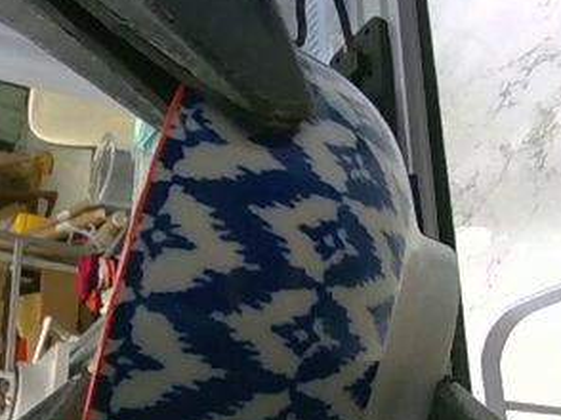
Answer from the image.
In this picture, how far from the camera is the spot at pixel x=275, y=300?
11.0 centimeters.
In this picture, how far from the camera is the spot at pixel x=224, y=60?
11.2 centimeters.
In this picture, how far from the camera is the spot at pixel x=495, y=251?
44.3 centimeters.
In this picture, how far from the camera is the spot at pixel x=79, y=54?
11.7 centimeters.
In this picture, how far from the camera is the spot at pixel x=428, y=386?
13.2 centimeters.
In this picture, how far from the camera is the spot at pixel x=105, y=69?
11.6 centimeters.
